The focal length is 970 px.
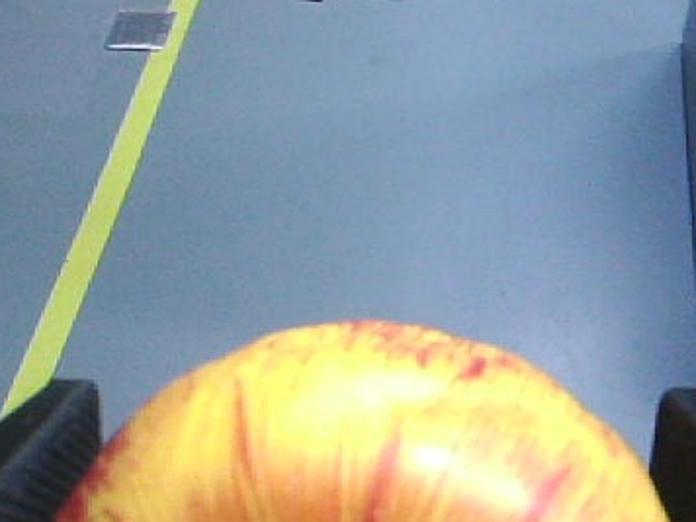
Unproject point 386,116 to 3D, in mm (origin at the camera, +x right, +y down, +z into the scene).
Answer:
(67, -256, 1694)

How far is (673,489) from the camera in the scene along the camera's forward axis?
0.121m

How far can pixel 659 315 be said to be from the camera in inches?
55.66

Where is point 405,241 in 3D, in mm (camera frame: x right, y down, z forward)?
(92, -31, 1536)

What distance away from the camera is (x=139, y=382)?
1444 mm

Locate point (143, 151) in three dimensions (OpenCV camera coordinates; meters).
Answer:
(-0.360, -0.193, 1.708)

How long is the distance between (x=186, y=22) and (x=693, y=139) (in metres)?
0.982

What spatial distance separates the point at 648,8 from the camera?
1.782m

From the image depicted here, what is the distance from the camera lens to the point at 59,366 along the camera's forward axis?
1.427 metres

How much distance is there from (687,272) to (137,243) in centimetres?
86.9

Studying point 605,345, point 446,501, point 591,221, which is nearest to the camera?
point 446,501

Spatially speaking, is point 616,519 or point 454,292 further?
point 454,292

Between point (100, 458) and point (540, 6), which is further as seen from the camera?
point (540, 6)

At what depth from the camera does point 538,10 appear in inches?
71.27

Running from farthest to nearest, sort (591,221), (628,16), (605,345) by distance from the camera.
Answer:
(628,16) → (591,221) → (605,345)

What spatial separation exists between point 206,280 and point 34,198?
1.200 ft

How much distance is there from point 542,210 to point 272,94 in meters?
0.546

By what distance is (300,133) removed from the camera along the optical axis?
1.691 metres

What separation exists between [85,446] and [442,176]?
150.5cm

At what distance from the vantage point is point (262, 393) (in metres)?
0.100

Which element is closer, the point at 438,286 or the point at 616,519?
the point at 616,519

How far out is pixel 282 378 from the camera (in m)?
0.102
